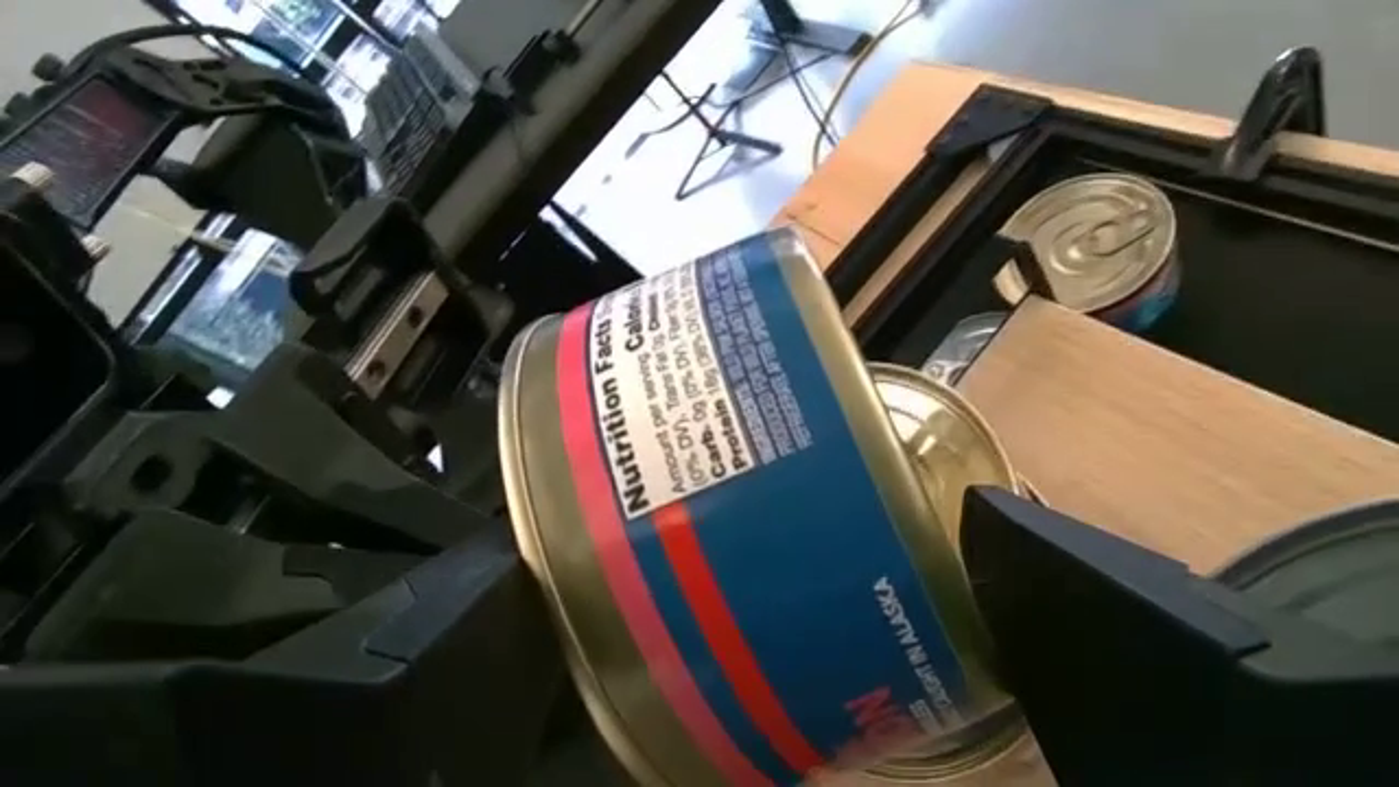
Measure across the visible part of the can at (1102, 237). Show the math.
Physical size ≈ 8.7 cm
Edge pixels: (1060, 184), (1162, 312)
Size in pixels = √((1162 - 1060)² + (312 - 184)²) = 164 px
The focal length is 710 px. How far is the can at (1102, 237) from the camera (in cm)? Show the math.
Depth = focal length × physical size / size in pixels = 710 × 8.7 / 164 = 37.7 cm
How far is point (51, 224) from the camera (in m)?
0.133
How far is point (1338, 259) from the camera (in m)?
0.328
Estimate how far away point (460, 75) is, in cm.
72.1
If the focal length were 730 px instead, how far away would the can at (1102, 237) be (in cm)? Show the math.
Depth = focal length × physical size / size in pixels = 730 × 8.7 / 164 = 38.7 cm
